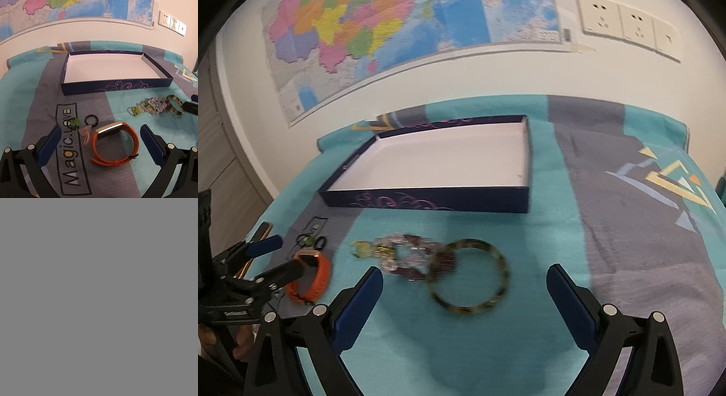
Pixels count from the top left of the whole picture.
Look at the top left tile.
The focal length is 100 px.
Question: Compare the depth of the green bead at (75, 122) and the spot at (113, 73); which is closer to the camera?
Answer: green bead at (75, 122)

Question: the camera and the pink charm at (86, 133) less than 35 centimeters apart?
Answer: yep

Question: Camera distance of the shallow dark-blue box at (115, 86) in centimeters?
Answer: 20.7

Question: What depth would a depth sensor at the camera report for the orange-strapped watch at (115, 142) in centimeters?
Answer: 13.8

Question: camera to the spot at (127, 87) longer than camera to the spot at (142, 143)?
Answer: yep

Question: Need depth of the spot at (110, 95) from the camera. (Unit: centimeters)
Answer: 20.7

